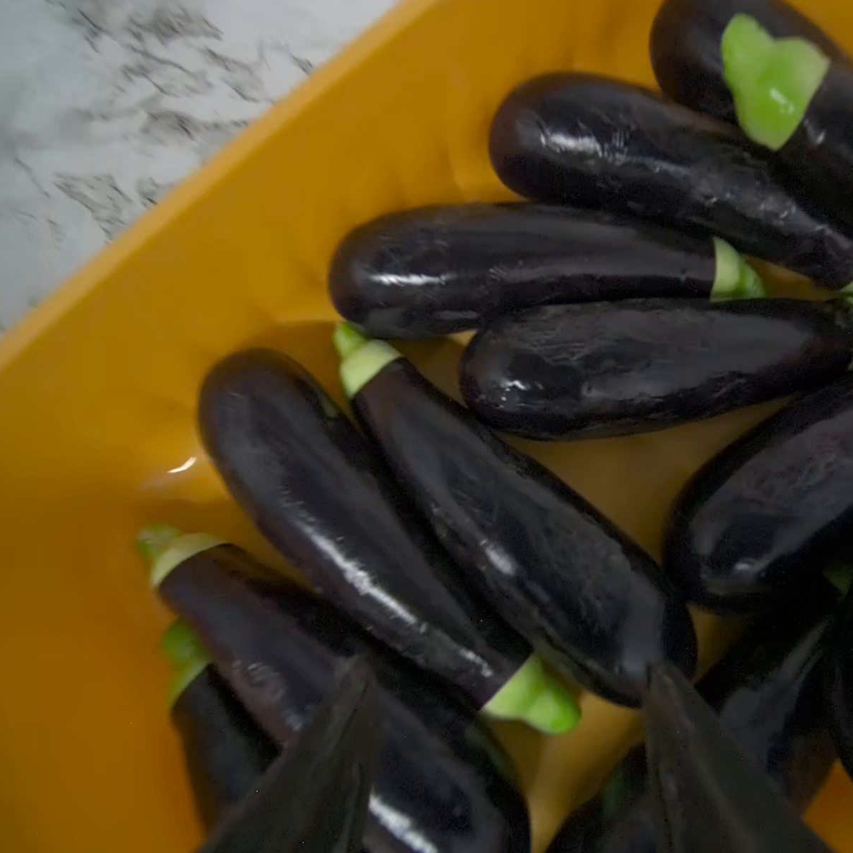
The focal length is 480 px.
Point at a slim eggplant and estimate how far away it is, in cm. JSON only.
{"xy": [566, 576], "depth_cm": 13.1}
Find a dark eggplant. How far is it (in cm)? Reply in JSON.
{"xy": [637, 365], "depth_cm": 15.0}
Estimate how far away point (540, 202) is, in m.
0.176
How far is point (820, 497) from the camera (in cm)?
13.3
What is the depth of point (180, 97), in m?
0.227
